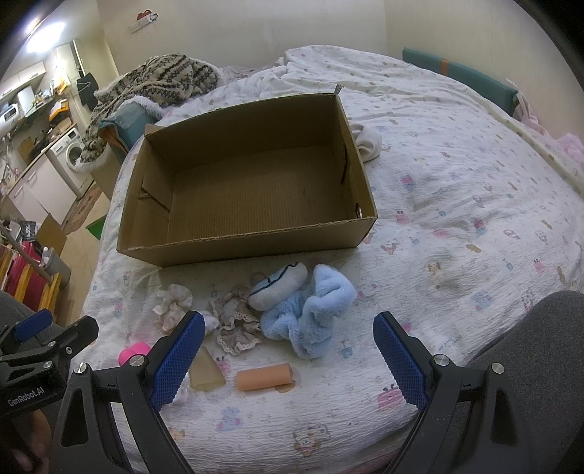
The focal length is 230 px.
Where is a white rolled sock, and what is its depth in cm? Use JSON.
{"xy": [279, 286], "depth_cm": 20.5}
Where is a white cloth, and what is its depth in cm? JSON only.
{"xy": [369, 144], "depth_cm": 32.5}
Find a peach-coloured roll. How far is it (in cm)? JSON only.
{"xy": [264, 376], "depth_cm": 17.9}
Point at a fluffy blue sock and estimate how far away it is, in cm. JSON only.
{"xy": [310, 317], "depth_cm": 17.2}
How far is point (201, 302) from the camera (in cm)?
25.3
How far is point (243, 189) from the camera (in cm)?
32.3
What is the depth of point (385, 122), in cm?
44.0
